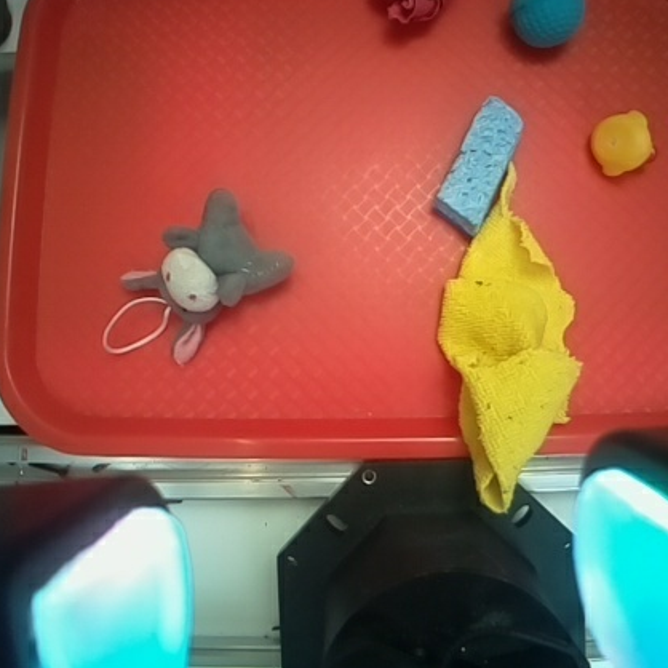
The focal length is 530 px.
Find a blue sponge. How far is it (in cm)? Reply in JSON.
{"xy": [480, 167], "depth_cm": 27.2}
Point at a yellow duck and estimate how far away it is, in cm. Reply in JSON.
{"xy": [620, 144], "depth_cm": 28.3}
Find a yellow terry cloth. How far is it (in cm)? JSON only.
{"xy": [508, 339], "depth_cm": 25.3}
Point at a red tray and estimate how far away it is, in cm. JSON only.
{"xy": [222, 2], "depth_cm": 29.9}
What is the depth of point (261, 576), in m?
0.273
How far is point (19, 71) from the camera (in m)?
0.279
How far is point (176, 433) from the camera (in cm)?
26.5
